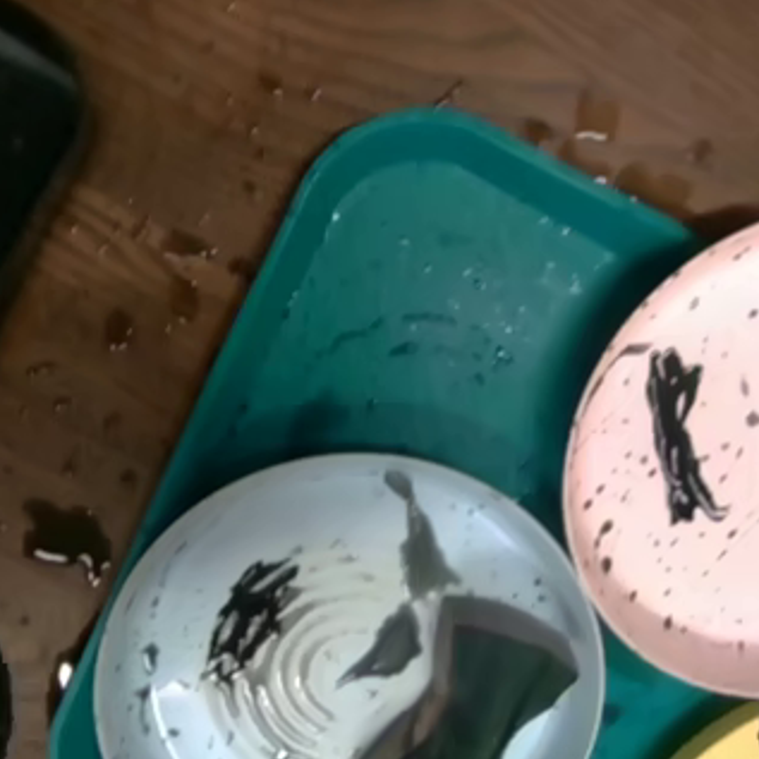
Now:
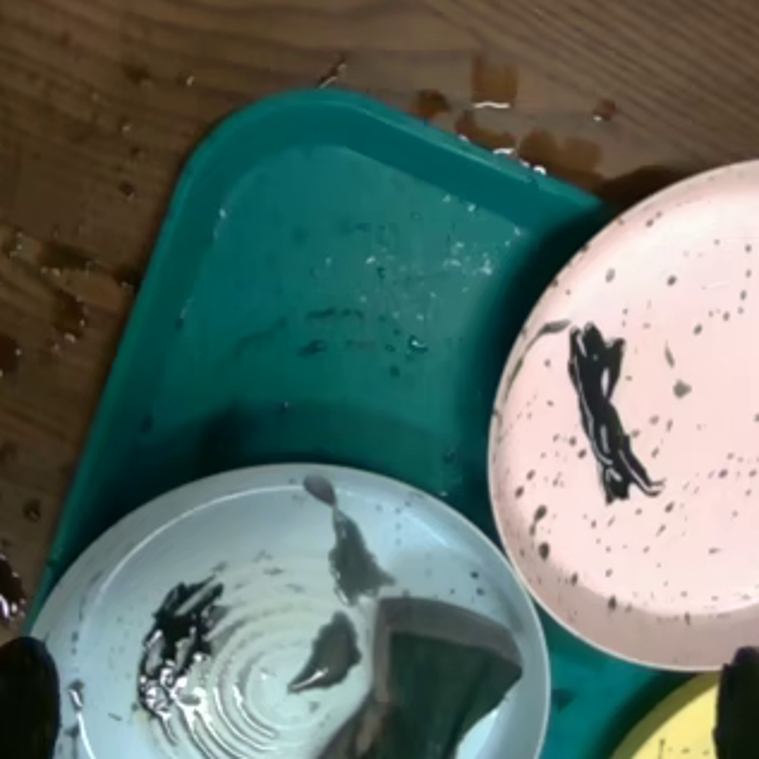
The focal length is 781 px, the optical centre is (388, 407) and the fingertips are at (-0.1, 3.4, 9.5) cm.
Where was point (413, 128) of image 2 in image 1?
[522, 151]
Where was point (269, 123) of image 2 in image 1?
[388, 137]
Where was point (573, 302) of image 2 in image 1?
[657, 327]
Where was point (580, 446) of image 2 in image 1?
[651, 465]
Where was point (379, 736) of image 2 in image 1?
[436, 727]
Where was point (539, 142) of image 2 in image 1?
[635, 174]
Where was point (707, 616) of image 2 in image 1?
out of view
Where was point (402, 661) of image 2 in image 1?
[464, 654]
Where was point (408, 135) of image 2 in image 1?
[516, 158]
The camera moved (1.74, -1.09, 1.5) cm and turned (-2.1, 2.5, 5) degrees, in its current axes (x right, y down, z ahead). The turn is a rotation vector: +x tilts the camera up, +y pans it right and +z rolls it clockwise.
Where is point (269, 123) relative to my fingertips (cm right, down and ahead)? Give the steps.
Same point in image 1: (388, 137)
Lens distortion: small
With the camera's turn undone = (388, 137) rotated by (2.1, -2.5, -5) degrees = (329, 107)
Disparity in x = 329 - 269 = 60 px
Pixels from centre = 329 - 388 = -59 px
Depth = (focal length * move right - pixels from centre * move ahead) / disparity = (781 * 1.74 - (-59) * 1.5) / 60 = (1358.94 - (-88.5)) / 60 = 1447.44 / 60 = 24.1 cm
Right of the camera = (x - centre x) * depth / focal length = (269 - 388) * 24.1 / 781 = -3.7 cm
Down from the camera = (y - centre y) * depth / focal length = (123 - 407) * 24.1 / 781 = -8.8 cm
Offset = (right, down, depth) - fingertips = (-3.7, -8.8, 24.1) - (-0.1, 3.4, 9.5) = (-3.6, -12.2, 14.6) cm
Would the fingertips close on that exact spot? no
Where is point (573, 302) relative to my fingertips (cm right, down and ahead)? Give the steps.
Same point in image 1: (657, 327)
Lens distortion: small
With the camera's turn undone = (657, 327) rotated by (2.1, -2.5, -5) degrees = (612, 278)
Disparity in x = 612 - 573 = 39 px
Pixels from centre = 612 - 388 = 224 px
Depth = (focal length * move right - pixels from centre * move ahead) / disparity = (781 * 1.74 - 224 * 1.5) / 39 = (1358.94 - 336) / 39 = 1022.94 / 39 = 26.2 cm
Right of the camera = (x - centre x) * depth / focal length = (573 - 388) * 26.2 / 781 = 6.2 cm
Down from the camera = (y - centre y) * depth / focal length = (302 - 407) * 26.2 / 781 = -3.5 cm
Offset = (right, down, depth) - fingertips = (6.2, -3.5, 26.2) - (-0.1, 3.4, 9.5) = (6.3, -6.9, 16.7) cm
Would the fingertips close on that exact spot? no
